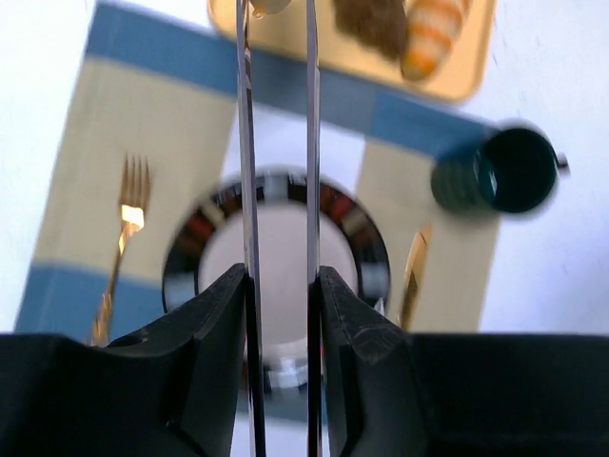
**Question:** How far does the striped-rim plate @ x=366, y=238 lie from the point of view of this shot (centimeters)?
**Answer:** Roughly 38.2 cm from the viewpoint.

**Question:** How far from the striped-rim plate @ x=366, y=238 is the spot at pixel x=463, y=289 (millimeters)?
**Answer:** Just about 140 mm.

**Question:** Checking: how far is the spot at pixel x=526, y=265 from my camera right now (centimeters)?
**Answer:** 44.2 cm, roughly.

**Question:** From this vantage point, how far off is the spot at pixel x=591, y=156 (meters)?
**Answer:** I'd say 0.457 m.

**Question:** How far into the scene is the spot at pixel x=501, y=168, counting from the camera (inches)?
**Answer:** About 16.0 in.

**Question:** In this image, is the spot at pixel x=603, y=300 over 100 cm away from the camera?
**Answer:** nope

